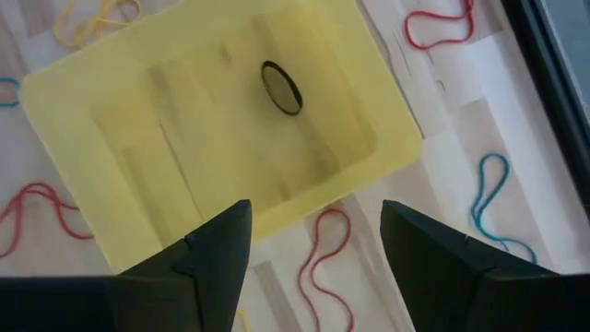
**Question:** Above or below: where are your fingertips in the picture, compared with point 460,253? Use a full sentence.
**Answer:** The fingertips appear above point 460,253 in the picture.

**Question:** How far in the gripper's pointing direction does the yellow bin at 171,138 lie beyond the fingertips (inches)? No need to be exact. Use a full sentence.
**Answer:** The gripper's remaining advance to be level with the yellow bin at 171,138 is 7 in.

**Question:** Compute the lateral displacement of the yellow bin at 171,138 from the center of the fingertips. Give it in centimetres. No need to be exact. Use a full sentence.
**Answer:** Lining my fingers up with the yellow bin at 171,138 takes a sideways move of 13 cm to the left.

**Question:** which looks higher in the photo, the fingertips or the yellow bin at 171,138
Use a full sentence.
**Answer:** In the photo, the yellow bin at 171,138 appears higher than the fingertips.

